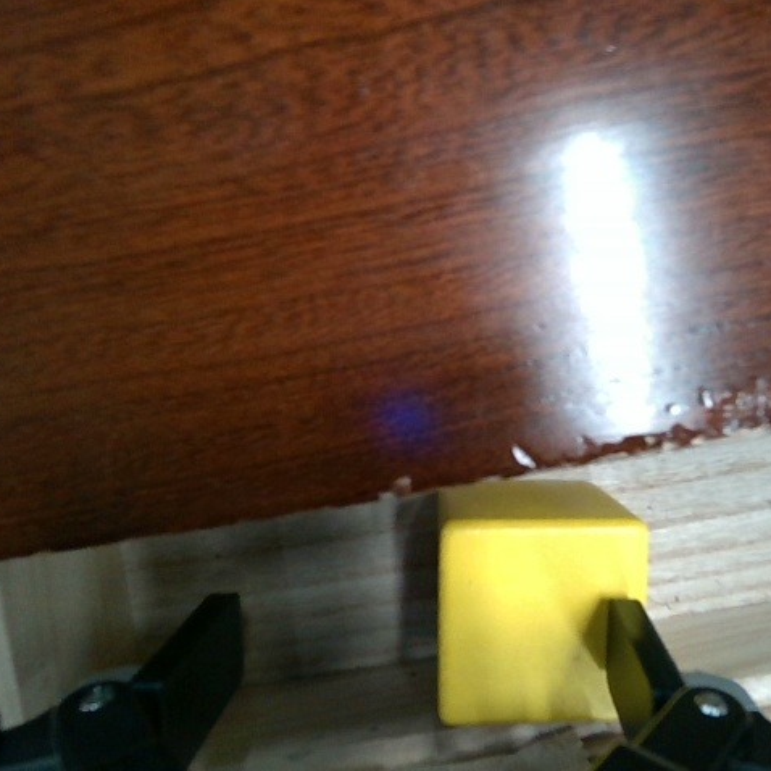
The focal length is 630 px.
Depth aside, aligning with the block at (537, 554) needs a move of one inch to the right and one inch up.
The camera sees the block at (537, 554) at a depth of six inches.
